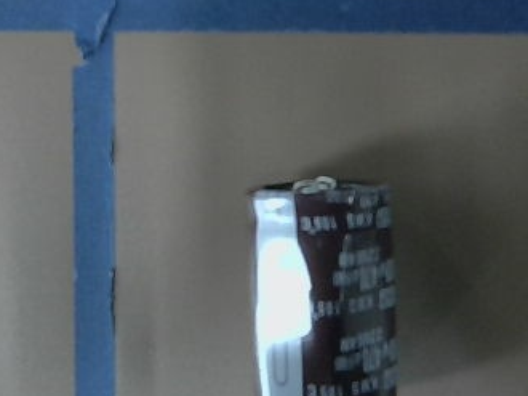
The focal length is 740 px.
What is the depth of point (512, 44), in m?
0.165
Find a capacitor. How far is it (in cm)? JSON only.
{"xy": [324, 295], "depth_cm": 14.2}
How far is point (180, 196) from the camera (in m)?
0.175
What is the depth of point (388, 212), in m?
0.149
